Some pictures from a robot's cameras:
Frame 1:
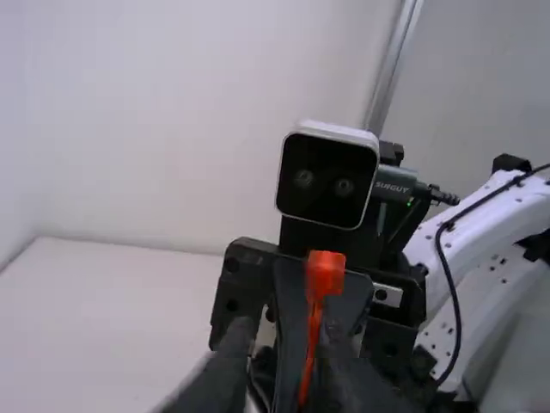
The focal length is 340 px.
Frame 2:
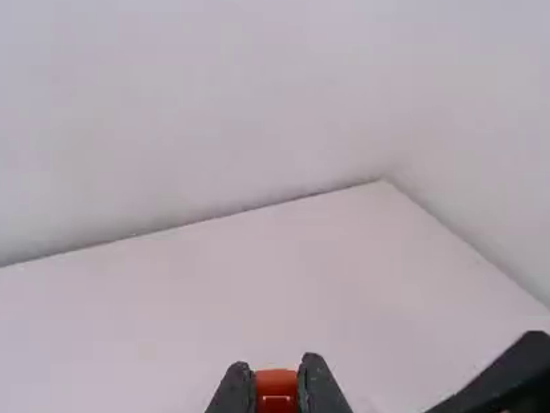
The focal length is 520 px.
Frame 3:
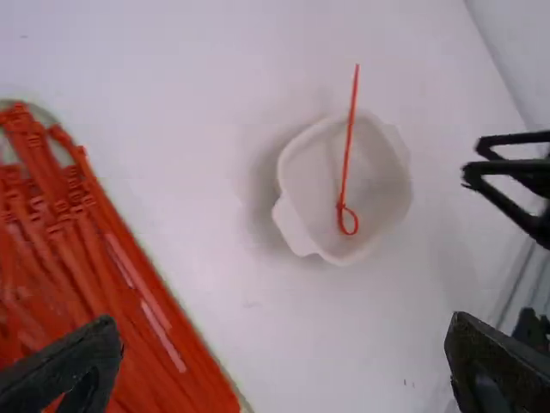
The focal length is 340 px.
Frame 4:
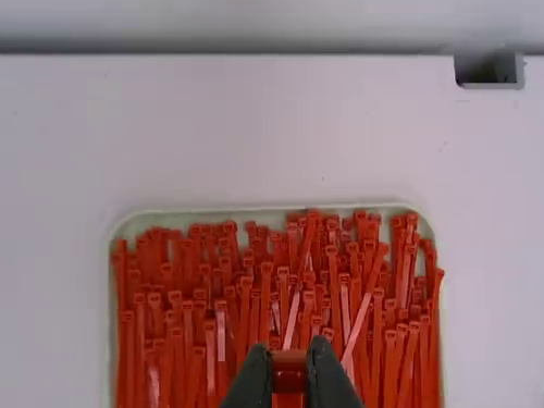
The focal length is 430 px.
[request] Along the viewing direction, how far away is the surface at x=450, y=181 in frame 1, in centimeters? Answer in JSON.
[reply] {"estimate_cm": 99.1}
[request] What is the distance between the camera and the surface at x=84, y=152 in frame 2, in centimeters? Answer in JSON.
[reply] {"estimate_cm": 51.9}
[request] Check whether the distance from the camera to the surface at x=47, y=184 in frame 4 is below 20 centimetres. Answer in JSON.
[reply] {"estimate": false}
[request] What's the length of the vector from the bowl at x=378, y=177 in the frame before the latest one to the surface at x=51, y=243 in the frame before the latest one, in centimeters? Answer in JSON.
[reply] {"estimate_cm": 36.8}
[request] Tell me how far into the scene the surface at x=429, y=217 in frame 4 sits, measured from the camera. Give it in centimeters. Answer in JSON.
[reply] {"estimate_cm": 36.1}
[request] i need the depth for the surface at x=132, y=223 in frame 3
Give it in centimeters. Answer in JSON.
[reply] {"estimate_cm": 27.9}
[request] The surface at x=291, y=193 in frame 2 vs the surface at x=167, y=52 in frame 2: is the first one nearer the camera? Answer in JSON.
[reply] {"estimate": false}
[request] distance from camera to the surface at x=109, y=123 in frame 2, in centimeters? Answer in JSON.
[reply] {"estimate_cm": 52.0}
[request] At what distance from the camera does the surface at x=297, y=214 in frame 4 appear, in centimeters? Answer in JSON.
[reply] {"estimate_cm": 34.3}
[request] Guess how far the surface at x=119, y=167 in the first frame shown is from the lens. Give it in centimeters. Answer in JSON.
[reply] {"estimate_cm": 83.0}
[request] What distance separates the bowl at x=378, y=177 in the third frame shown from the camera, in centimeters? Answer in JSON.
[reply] {"estimate_cm": 44.9}
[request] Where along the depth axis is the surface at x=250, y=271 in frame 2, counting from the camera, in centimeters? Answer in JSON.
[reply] {"estimate_cm": 66.2}
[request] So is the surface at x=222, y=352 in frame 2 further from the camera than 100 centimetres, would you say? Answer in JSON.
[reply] {"estimate": false}
